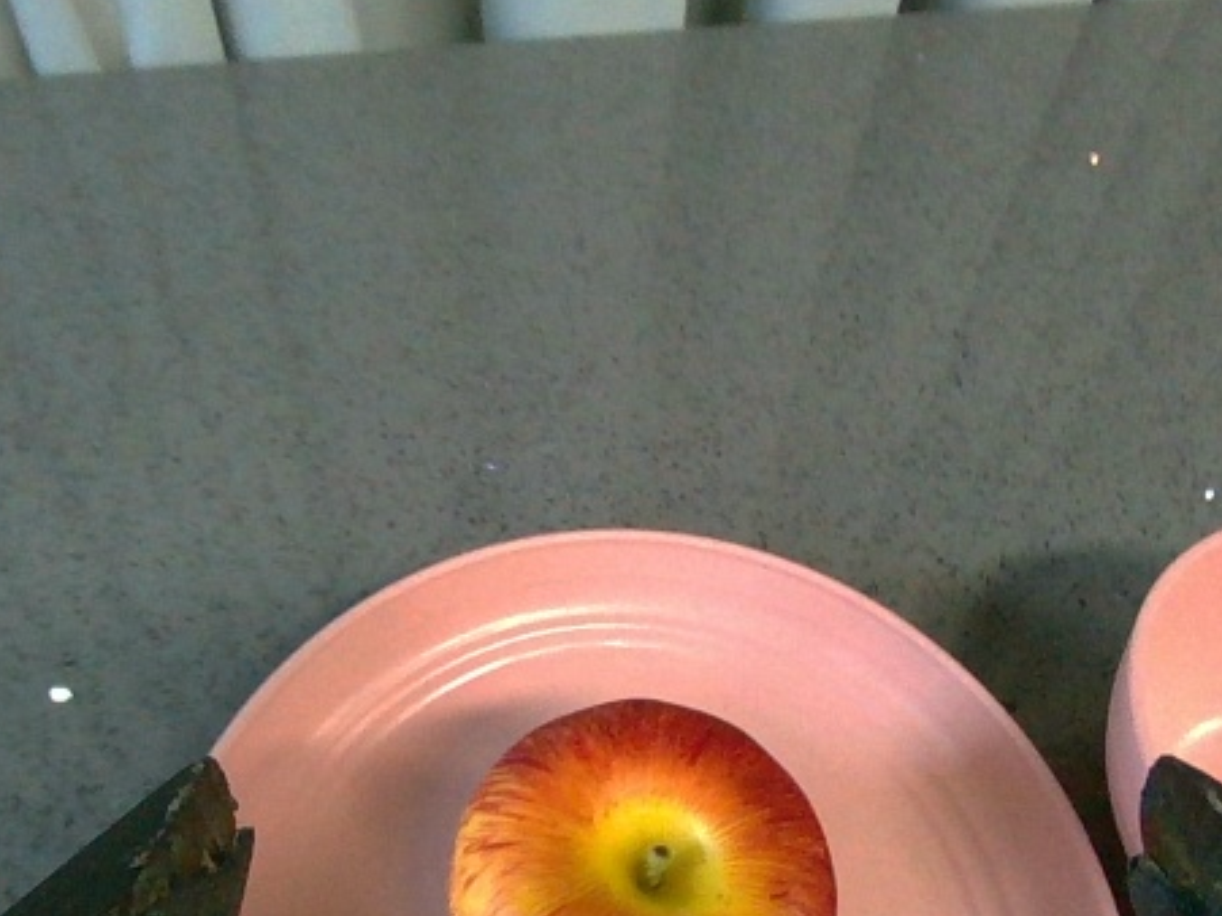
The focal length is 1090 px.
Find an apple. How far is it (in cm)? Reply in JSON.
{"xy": [640, 857], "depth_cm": 18.2}
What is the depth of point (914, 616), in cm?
30.2
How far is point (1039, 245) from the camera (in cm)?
42.2
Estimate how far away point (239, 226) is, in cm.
40.6
